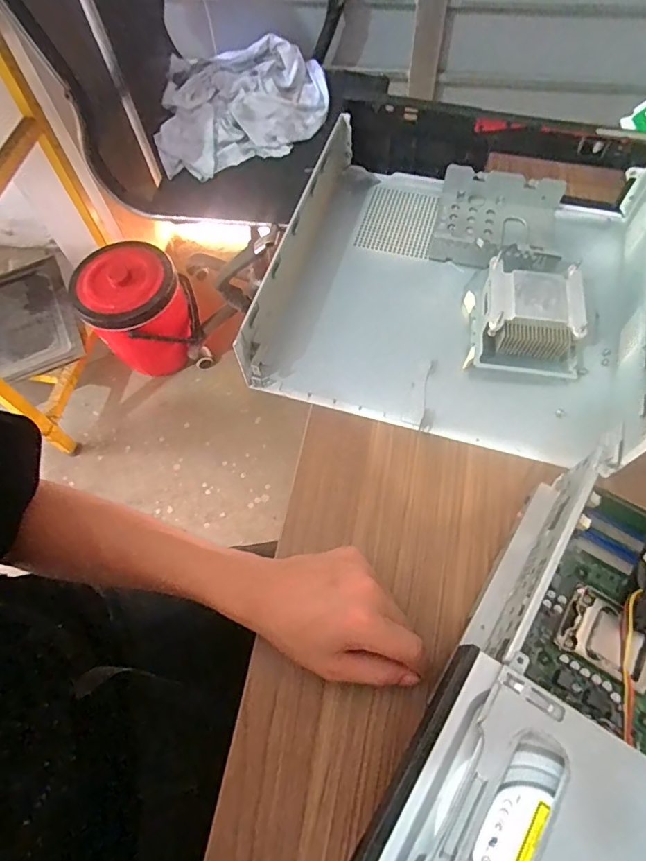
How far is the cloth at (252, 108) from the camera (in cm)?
99.3
